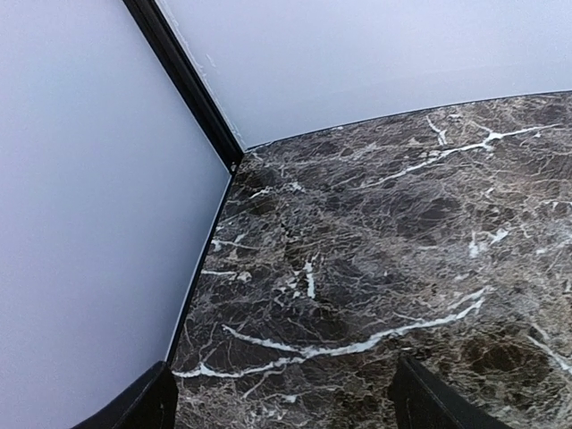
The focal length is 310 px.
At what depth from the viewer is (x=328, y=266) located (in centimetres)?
27.7

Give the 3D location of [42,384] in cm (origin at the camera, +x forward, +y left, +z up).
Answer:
(17.0, 19.1, -13.6)

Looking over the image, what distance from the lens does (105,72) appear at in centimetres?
29.6

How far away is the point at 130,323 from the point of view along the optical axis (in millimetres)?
270

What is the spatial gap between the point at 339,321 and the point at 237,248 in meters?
0.150

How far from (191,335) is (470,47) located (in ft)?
1.622

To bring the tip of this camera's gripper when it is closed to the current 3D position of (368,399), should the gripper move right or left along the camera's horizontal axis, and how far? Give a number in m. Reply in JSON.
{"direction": "right", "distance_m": 0.061}

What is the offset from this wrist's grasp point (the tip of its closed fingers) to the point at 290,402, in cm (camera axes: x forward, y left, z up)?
(11.0, -0.6, -8.7)

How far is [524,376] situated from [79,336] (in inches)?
13.85

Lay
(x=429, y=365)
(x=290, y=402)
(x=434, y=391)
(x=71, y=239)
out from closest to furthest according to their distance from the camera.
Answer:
(x=434, y=391)
(x=429, y=365)
(x=290, y=402)
(x=71, y=239)

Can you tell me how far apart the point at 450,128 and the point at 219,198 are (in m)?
0.343

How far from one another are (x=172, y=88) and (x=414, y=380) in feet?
1.511

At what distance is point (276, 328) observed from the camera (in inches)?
9.97

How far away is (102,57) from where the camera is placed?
29.2 centimetres

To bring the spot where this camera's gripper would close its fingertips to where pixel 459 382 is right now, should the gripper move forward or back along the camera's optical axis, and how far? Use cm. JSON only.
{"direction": "forward", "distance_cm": 7.0}

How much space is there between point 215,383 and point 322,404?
0.096m

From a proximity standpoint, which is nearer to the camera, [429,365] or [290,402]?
[429,365]

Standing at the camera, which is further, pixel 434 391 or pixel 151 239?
pixel 151 239

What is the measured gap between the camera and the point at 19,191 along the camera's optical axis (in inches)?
7.61

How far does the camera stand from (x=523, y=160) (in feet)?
0.837

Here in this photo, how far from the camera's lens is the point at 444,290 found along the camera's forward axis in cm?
21.4

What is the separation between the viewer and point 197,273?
13.87 inches

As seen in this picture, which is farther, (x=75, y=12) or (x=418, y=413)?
(x=75, y=12)

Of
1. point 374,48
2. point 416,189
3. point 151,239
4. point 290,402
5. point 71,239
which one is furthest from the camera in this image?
point 374,48

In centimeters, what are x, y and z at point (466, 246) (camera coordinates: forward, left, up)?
(22.9, -16.2, -2.6)

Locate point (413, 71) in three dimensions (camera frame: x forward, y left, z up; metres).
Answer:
(0.368, -0.188, 0.202)

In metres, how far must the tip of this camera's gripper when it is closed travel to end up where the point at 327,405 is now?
0.133
